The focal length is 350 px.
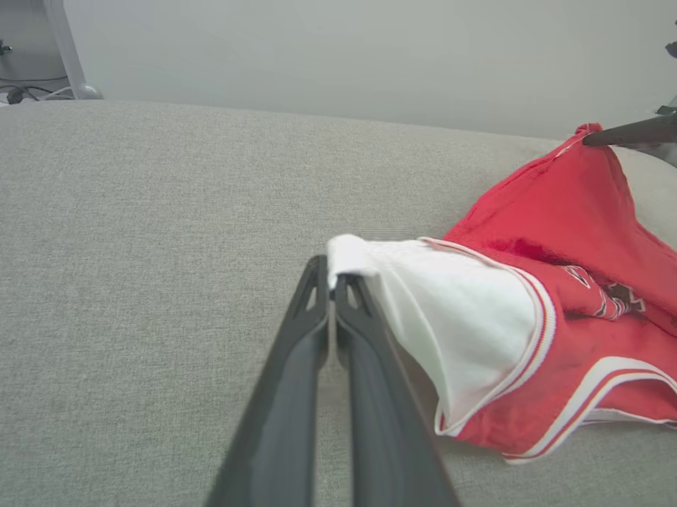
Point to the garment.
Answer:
[573, 281]

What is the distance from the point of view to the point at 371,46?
1.780ft

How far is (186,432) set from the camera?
0.181 meters

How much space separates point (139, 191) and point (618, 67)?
2.629ft

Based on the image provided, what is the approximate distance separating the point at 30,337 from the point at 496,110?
748 millimetres

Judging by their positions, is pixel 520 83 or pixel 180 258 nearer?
pixel 180 258

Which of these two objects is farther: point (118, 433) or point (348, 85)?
point (348, 85)

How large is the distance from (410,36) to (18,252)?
578 mm

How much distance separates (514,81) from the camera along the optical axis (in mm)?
614

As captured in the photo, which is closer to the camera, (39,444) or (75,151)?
(39,444)

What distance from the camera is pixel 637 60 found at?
605mm

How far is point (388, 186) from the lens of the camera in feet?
1.119

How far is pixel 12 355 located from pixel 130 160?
7.08 inches

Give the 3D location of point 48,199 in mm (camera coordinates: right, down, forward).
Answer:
(-224, -42, 246)

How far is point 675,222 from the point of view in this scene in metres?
0.459

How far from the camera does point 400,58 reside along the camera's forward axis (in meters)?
0.562

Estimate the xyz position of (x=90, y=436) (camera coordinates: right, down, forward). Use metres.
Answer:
(-0.128, 0.095, 0.168)

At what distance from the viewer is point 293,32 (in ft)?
1.682
